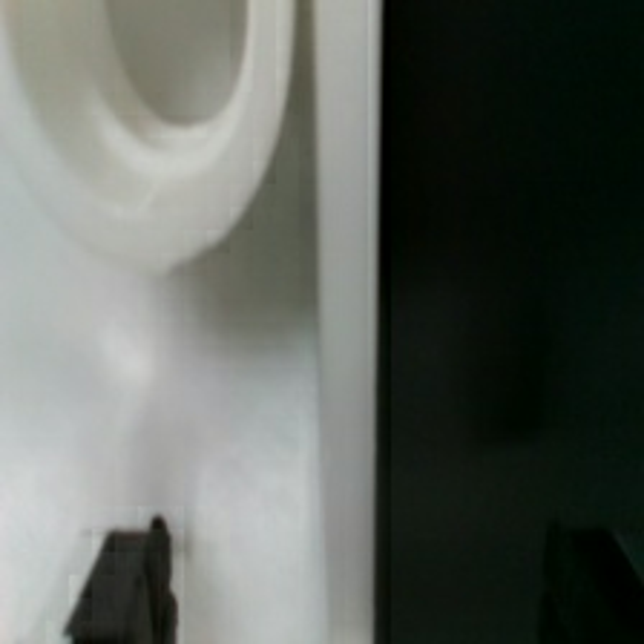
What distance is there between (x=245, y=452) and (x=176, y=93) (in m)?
0.039

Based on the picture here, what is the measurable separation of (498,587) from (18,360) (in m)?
0.102

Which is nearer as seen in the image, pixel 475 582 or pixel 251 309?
pixel 251 309

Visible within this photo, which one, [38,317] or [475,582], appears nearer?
[38,317]

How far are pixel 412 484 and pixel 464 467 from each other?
11 mm

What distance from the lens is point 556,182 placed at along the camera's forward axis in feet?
0.277

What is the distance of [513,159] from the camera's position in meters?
0.083

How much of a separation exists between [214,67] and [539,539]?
8.8 cm

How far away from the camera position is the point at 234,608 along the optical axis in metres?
0.096

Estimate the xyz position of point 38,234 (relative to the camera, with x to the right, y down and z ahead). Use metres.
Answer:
(-0.048, -0.008, 0.076)

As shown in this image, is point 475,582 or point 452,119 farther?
point 475,582

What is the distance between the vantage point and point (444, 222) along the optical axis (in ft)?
0.277

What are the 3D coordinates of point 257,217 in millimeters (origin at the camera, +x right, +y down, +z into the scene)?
(-12, -10, 80)

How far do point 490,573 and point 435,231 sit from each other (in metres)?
0.049

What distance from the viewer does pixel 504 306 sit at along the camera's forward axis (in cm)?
8.9

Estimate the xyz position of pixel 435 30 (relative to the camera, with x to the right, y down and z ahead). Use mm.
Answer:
(18, -27, 77)

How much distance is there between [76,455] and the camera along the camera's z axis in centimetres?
8.5

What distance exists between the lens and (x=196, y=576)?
93 millimetres

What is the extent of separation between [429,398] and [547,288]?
0.026 meters

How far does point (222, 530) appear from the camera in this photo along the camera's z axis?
0.299 feet

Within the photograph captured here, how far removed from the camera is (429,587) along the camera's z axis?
10.3 centimetres
